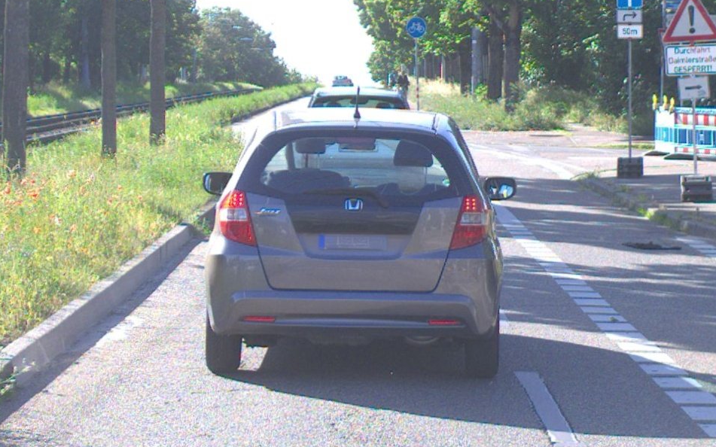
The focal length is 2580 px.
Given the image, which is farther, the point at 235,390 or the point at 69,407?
the point at 235,390

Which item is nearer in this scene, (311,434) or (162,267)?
(311,434)

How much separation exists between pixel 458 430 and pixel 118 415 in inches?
67.0

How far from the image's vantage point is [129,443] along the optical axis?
12.0 metres

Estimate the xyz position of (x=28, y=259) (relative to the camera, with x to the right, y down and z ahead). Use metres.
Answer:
(-2.15, 0.23, 16.84)

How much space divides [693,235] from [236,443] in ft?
60.6

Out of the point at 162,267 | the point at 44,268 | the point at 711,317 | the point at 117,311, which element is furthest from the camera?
the point at 162,267

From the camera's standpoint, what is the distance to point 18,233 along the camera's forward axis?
18107 millimetres

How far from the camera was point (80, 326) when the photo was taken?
15837 millimetres

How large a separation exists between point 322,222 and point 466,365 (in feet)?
4.10

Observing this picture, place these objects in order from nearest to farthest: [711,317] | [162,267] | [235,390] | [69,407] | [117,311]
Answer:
[69,407], [235,390], [117,311], [711,317], [162,267]

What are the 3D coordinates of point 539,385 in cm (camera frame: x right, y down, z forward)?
(102, 91, 1462)

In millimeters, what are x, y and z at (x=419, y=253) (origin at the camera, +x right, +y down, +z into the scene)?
(326, 154, 13585)

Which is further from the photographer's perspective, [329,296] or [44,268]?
[44,268]

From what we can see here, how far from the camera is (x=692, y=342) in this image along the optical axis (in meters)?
17.5

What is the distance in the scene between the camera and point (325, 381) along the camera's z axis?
1463 cm

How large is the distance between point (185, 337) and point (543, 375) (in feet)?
9.26

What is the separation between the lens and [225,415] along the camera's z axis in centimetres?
1300

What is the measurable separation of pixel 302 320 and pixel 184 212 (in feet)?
45.4

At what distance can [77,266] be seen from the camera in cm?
1837

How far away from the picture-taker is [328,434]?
12.4 m

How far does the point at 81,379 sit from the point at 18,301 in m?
1.14

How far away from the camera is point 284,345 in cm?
1372
